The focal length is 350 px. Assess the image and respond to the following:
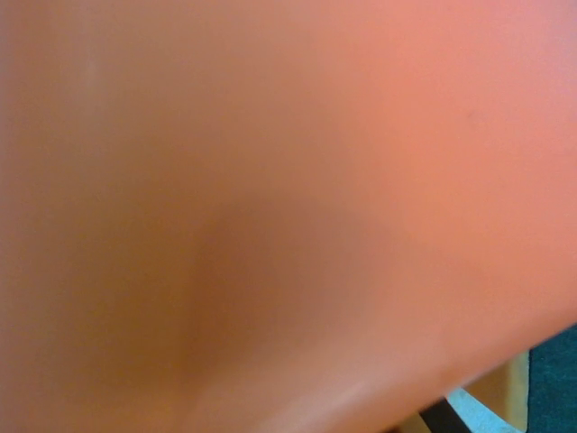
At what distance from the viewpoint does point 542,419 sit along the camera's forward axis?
97 mm

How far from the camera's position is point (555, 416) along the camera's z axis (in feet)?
0.31
